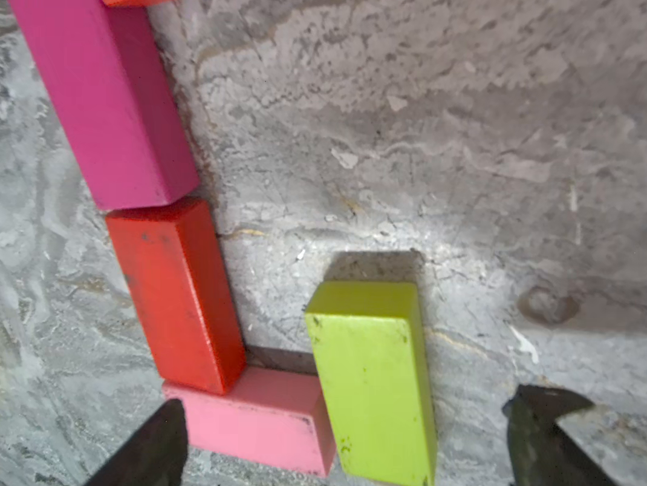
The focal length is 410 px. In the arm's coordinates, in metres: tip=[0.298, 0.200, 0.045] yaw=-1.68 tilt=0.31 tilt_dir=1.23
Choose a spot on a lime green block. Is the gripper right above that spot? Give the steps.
Lime green block: at (370, 381)
Where the gripper would land: (372, 367)
Gap right in the image ≈ 0.000 m
Gap up in the image ≈ -0.005 m
Image right, in the arm's axes = (cos(yaw), sin(yaw)) = (cos(-1.68), sin(-1.68)) = (-0.109, -0.994)
Image up, in the arm's axes = (-sin(yaw), cos(yaw)) = (0.994, -0.109)
Move = gap right × image right + gap up × image up = 0.000 × (-0.109, -0.994) + (-0.005) × (0.994, -0.109) = (-0.005, 0.001) m
New position = tip + move = (0.298, 0.200) + (-0.005, 0.001) = (0.293, 0.201) m
Length of the move = √((-0.005)² + 0.001²) = 0.005 m
Lined up (within 0.02 m)? 0.005 < 0.02, so yes
